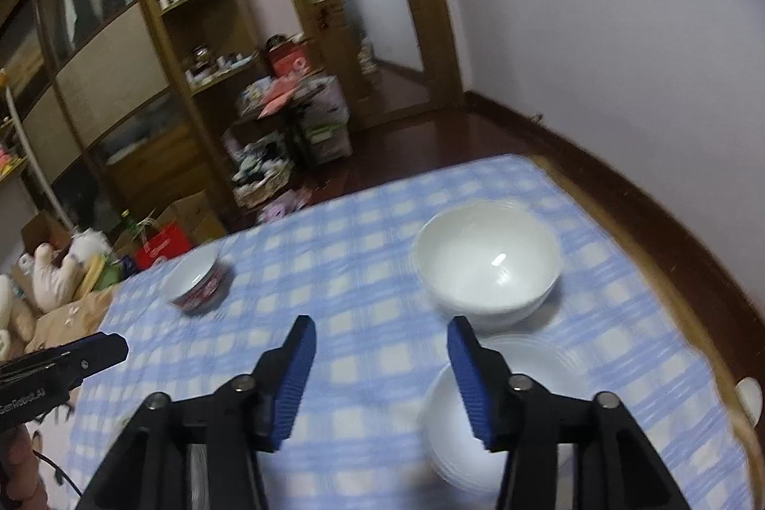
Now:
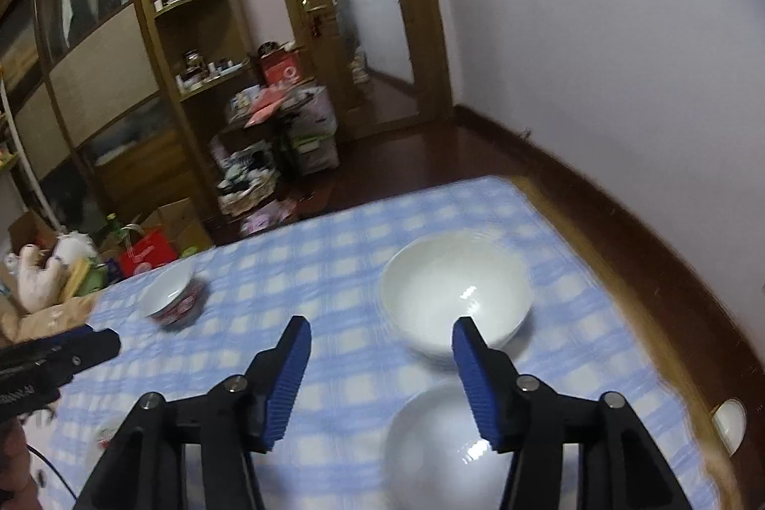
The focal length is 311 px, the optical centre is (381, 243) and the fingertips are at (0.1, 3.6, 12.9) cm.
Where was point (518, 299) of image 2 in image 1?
[547, 266]
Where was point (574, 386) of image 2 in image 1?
[606, 347]
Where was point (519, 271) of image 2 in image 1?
[547, 239]
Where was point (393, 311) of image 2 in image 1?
[427, 278]
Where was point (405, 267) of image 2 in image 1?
[436, 236]
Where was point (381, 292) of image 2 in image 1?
[412, 263]
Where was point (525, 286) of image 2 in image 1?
[554, 254]
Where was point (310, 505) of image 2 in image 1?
[349, 481]
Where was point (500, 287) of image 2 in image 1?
[529, 255]
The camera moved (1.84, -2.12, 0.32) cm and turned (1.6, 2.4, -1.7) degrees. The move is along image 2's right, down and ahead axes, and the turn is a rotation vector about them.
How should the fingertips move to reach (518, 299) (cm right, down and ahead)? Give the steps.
Same point in image 1: (547, 266)
Lens distortion: too large to triangulate
Estimated depth ≈ 25.3 cm
Right of the camera ≈ 12.1 cm
Down from the camera ≈ 5.0 cm
From the fingertips = (right, down, depth) - fingertips = (12.1, 5.0, 25.3) - (0.1, 3.6, 12.9) = (12.0, 1.4, 12.4) cm
If I closed now, would that point be between the fingertips? no
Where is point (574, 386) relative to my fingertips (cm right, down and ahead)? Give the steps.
Same point in image 1: (606, 347)
Lens distortion: too large to triangulate
Estimated depth ≈ 21.8 cm
Right of the camera ≈ 17.4 cm
Down from the camera ≈ 12.9 cm
From the fingertips = (right, down, depth) - fingertips = (17.4, 12.9, 21.8) - (0.1, 3.6, 12.9) = (17.3, 9.3, 8.9) cm
If I closed now, would that point be between the fingertips? no
